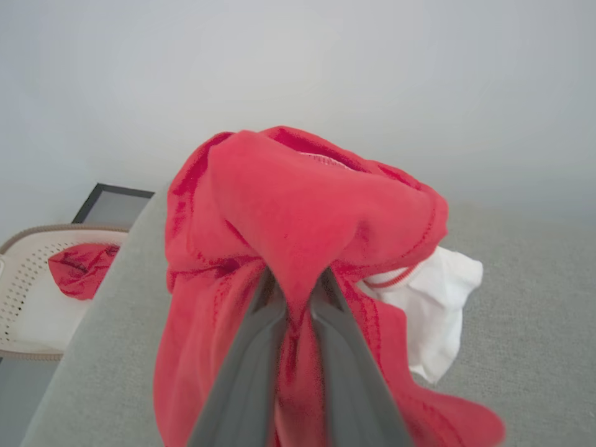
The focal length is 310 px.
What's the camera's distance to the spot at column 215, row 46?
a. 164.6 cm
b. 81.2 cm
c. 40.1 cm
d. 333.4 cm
c
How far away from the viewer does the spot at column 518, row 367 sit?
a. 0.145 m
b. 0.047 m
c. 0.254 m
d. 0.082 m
c
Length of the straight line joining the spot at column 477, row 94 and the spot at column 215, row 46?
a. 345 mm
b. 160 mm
a
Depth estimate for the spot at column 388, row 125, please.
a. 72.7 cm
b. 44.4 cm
b
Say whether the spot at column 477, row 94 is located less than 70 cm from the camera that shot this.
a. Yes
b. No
a
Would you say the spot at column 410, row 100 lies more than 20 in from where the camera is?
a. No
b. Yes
a
